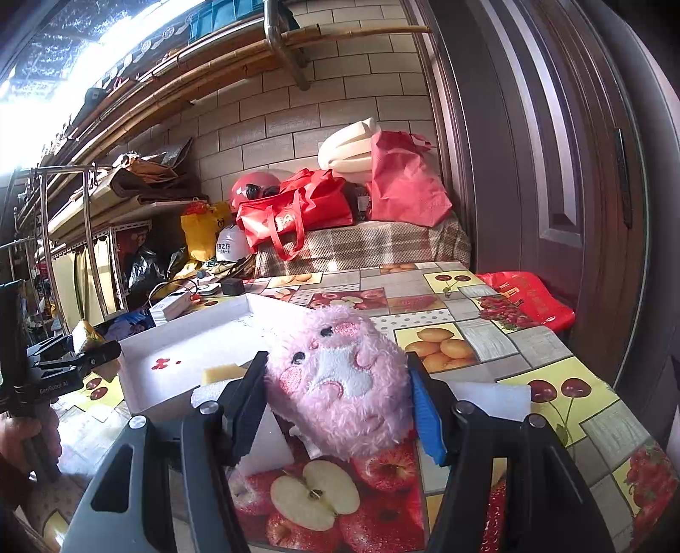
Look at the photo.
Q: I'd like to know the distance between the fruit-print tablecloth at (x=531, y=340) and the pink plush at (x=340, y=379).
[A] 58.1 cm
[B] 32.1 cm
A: B
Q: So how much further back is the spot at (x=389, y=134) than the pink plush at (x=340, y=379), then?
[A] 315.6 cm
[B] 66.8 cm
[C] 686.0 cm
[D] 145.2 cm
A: B
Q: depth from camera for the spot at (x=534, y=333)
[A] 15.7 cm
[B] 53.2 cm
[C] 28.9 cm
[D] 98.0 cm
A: C
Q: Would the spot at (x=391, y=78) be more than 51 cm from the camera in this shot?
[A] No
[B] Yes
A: B
